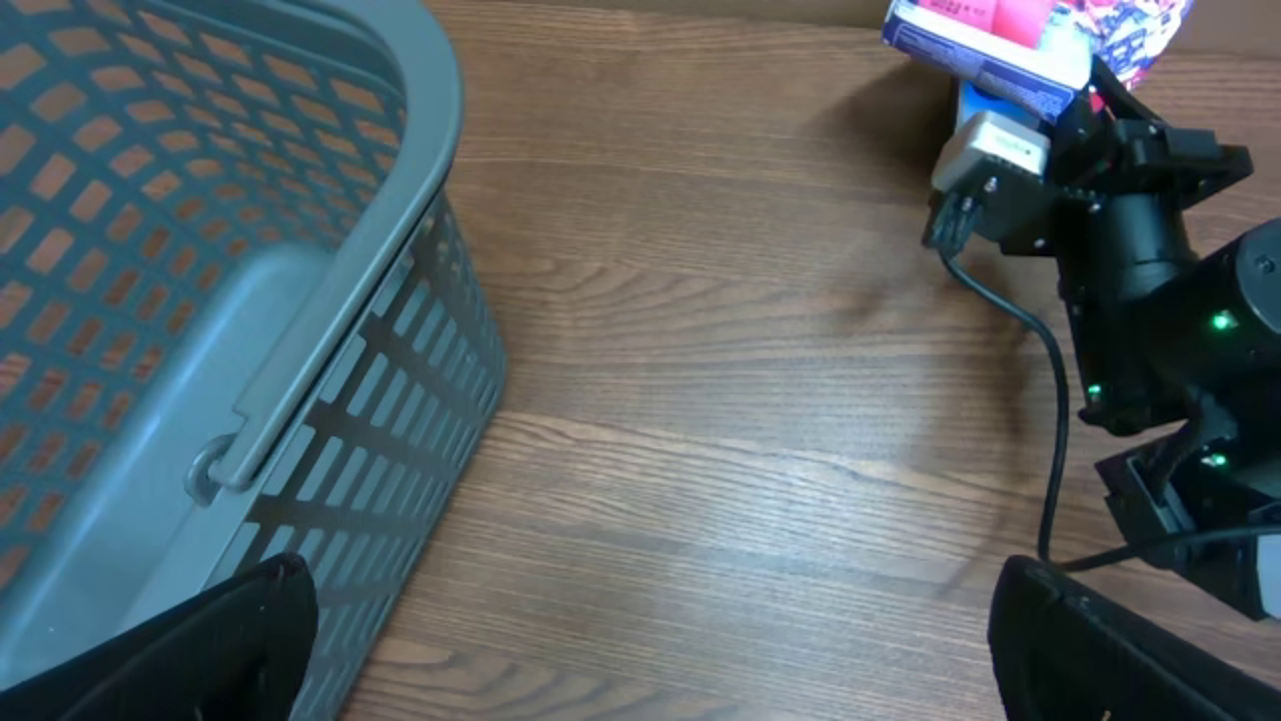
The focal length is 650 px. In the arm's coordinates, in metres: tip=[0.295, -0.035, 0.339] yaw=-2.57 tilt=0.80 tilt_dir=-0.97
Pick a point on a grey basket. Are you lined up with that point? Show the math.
Grey basket: at (255, 133)
Going straight down, the gripper lands at: (659, 592)
Error right in the picture ≈ -0.218 m
Error up in the picture ≈ 0.234 m
Picture right, in the arm's axes = (cos(yaw), sin(yaw)) = (cos(-2.57), sin(-2.57)) = (-0.841, -0.541)
Picture up, in the arm's axes = (-sin(yaw), cos(yaw)) = (0.541, -0.841)
Move = error right × picture right + error up × picture up = -0.218 × (-0.841, -0.541) + 0.234 × (0.541, -0.841) = (0.310, -0.079) m
New position = tip + move = (0.295, -0.035) + (0.310, -0.079) = (0.605, -0.114) m
Length of the move = √(0.310² + (-0.079)²) = 0.320 m
Lined up (within 0.02 m)? 0.320 ≥ 0.02, so no
